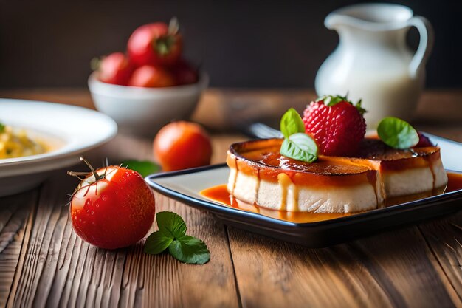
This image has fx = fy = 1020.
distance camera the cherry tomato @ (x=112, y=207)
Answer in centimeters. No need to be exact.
Close to 59 cm.
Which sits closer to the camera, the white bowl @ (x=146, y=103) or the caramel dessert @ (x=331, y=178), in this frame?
It looks like the caramel dessert is nearer.
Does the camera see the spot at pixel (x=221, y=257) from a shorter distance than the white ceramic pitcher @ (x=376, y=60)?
Yes.
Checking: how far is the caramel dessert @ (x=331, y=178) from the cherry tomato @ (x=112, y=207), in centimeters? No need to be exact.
The distance is about 13 cm.
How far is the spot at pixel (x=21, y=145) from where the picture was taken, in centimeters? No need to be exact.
73 cm, roughly.
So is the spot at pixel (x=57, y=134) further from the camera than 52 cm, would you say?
Yes.
